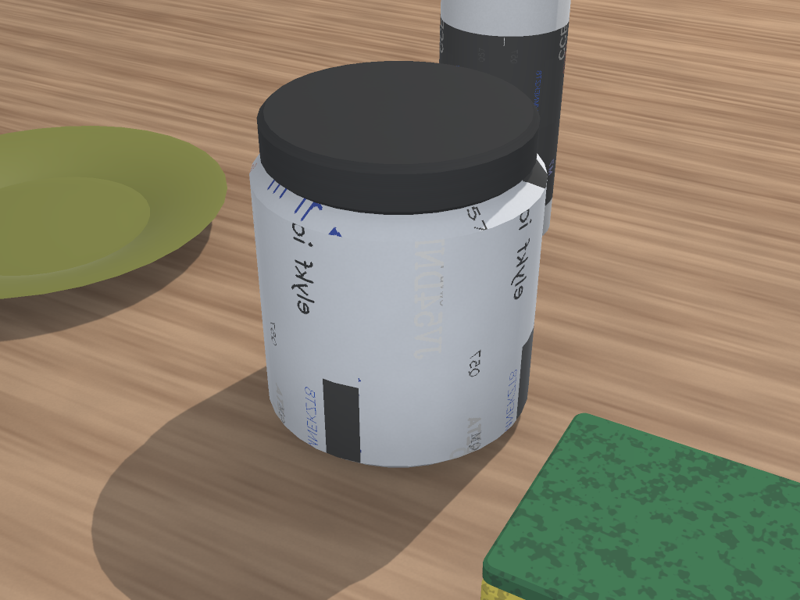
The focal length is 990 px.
I'd like the distance from the camera to the point at 570,589. Give it in millimetres. Leave out the unit.
224

Report the point-to-point distance between the jar at 398,258 and the point at 352,229. Give it in millimetres. Leave out the unit.
15

The point at 362,536 — depth (millimetres)? Leave out the unit.
290

If you measured straight from the point at 41,144 to the point at 362,536 with a ruler, what would you get (millimetres)? Leave out the unit.
301

